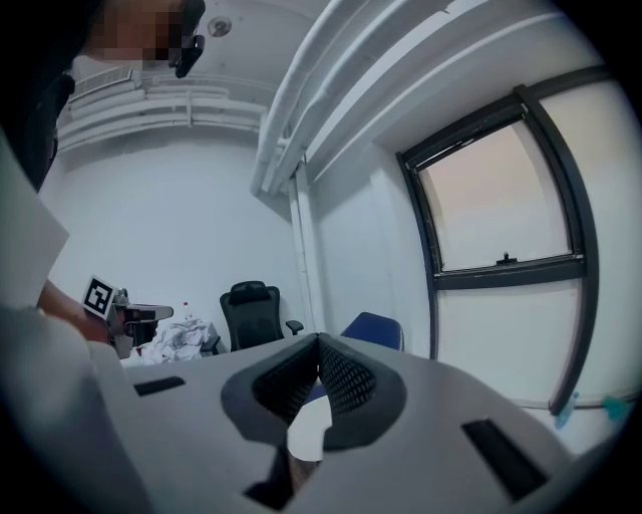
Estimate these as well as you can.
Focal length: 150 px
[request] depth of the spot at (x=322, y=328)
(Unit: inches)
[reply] Roughly 42.9 inches.
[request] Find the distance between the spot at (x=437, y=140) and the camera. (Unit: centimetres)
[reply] Roughly 64.5 centimetres.
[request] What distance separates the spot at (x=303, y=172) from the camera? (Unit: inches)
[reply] Roughly 46.6 inches.
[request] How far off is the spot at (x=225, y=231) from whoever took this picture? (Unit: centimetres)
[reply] Roughly 124.8 centimetres.
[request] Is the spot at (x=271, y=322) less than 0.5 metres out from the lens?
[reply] No.
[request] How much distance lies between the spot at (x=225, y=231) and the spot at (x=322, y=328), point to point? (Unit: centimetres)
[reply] Roughly 119.1 centimetres.
